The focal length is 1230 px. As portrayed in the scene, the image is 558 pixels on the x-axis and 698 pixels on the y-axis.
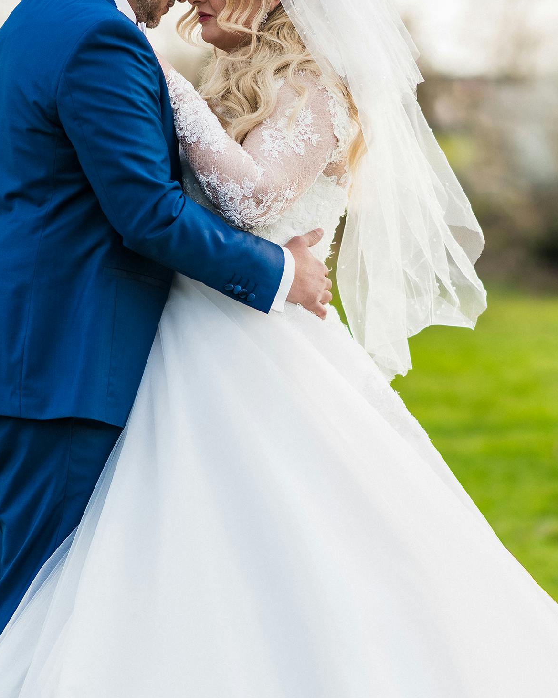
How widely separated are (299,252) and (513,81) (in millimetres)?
17326

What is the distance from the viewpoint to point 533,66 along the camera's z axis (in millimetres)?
19837

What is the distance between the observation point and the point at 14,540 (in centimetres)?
305

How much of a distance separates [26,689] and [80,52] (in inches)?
56.8

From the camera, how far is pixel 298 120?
3.11 m

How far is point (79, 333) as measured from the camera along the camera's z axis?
291 centimetres

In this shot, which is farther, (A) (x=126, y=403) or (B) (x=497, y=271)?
(B) (x=497, y=271)

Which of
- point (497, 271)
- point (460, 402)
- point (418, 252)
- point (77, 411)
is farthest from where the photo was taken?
point (497, 271)

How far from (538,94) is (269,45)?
1732 centimetres

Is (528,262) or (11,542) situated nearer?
(11,542)

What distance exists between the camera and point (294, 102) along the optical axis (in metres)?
3.13

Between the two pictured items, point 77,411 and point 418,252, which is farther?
point 418,252

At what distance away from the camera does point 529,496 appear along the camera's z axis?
313 inches

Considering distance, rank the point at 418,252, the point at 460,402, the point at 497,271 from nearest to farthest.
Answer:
the point at 418,252 → the point at 460,402 → the point at 497,271

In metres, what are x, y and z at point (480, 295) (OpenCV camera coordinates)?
(0.59, -0.16, 3.54)

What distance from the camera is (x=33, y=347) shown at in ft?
9.60

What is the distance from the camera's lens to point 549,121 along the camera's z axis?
773 inches

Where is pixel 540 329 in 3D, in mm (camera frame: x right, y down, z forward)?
(3344, -247, 15591)

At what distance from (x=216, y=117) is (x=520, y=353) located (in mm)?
10853

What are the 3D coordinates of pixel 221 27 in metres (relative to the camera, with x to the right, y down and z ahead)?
(-0.15, -0.83, 3.24)

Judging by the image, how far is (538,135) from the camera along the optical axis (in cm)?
1955

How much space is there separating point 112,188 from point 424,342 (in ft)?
39.1

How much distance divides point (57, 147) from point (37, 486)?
0.81m
